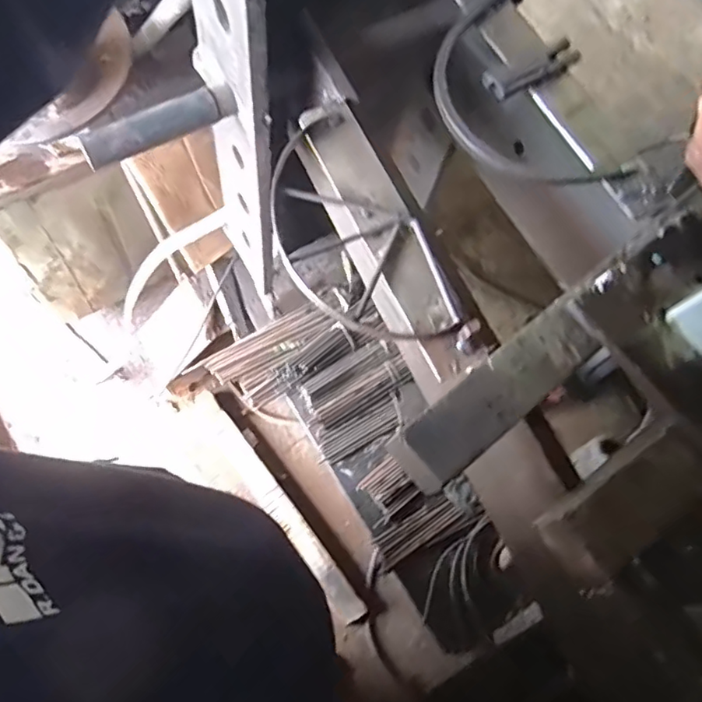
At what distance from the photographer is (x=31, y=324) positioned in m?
1.38

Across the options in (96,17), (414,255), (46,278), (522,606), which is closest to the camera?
(96,17)

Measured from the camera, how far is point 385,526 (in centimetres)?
96.7

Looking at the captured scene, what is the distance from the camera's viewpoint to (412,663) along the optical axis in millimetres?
1217

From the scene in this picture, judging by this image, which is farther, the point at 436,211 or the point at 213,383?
the point at 436,211

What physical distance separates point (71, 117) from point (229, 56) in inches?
9.39

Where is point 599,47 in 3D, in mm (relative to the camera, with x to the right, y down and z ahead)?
(771, -946, 1911)

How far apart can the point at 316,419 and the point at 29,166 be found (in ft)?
2.22

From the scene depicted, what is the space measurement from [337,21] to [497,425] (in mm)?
524

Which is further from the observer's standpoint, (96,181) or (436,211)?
(436,211)

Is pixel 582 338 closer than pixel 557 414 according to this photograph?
Yes

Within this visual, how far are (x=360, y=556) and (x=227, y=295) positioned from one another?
660 mm

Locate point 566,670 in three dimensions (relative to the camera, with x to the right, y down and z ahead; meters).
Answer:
(0.378, 0.566, 1.028)

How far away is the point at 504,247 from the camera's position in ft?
5.33

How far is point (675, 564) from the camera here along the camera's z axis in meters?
1.27

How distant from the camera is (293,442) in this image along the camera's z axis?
4.559 ft

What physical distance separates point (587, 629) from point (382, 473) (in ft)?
1.59

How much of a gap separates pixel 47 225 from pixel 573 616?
125.0 centimetres

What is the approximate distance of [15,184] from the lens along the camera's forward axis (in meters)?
0.98

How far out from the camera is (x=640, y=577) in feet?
4.21

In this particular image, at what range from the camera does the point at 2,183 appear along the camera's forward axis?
38.37 inches

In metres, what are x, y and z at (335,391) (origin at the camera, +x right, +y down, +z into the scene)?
(-0.030, 0.071, 1.010)

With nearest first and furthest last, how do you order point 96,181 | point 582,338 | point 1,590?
point 1,590 < point 582,338 < point 96,181
